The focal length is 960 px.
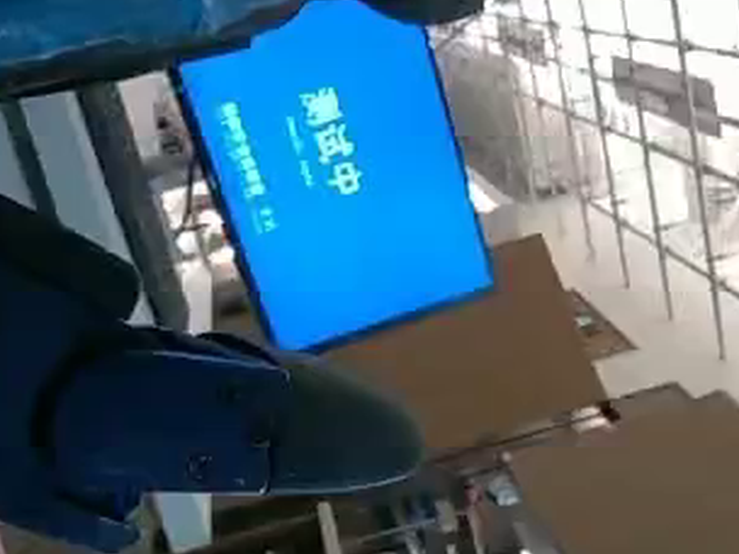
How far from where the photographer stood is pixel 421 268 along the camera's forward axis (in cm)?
141.9

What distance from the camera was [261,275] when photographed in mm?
1341

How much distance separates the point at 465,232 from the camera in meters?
1.431

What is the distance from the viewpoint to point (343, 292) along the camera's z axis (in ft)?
4.546

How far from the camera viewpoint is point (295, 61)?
1.319 meters

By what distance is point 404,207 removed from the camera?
1399mm

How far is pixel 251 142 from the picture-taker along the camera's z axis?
131.8cm

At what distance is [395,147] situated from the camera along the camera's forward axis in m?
1.383

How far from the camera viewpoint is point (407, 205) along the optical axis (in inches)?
55.12
